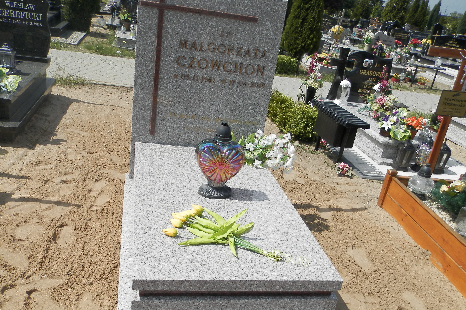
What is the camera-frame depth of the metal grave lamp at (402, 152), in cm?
451.7
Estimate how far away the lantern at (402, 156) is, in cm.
451.7
